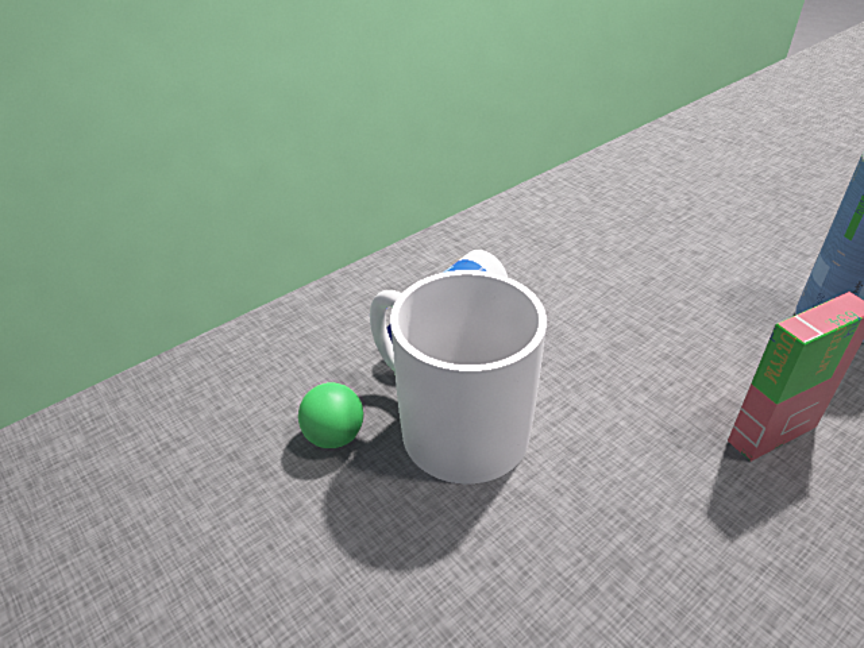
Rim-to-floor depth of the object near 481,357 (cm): 9.3 centimeters
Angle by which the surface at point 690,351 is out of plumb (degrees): 90°
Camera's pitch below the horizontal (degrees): 41°
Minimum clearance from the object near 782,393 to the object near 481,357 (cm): 11.9 centimeters
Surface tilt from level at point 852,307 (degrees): 0°
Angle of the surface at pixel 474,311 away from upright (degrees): 0°
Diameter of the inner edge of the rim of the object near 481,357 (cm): 7.6 centimeters
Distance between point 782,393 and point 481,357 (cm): 17.3 centimeters
